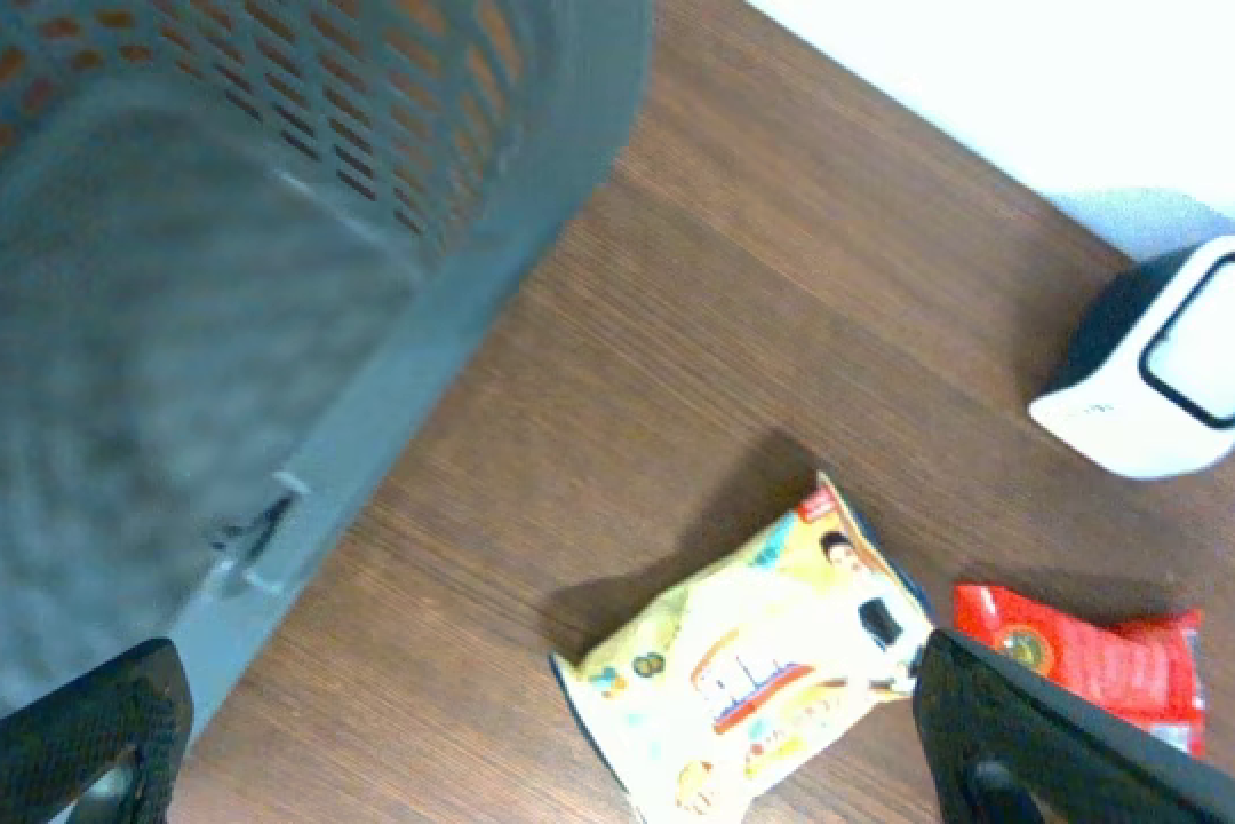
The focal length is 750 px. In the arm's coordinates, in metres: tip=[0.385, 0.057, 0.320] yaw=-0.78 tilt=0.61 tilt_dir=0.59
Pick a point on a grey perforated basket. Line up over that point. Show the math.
Grey perforated basket: at (197, 209)
Going straight down, the gripper lands at: (477, 554)
Gap right in the picture ≈ -0.152 m
Gap up in the picture ≈ 0.180 m
Picture right, in the arm's axes = (cos(yaw), sin(yaw)) = (cos(-0.78), sin(-0.78)) = (0.711, -0.703)
Picture up, in the arm's axes = (-sin(yaw), cos(yaw)) = (0.703, 0.711)
Move = gap right × picture right + gap up × picture up = -0.152 × (0.711, -0.703) + 0.180 × (0.703, 0.711) = (0.018, 0.235) m
Goal = tip + move = (0.385, 0.057) + (0.018, 0.235) = (0.403, 0.292) m
Length of the move = √(0.018² + 0.235²) = 0.236 m
Lined up before moving (within 0.02 m)? 0.236 ≥ 0.02, so no
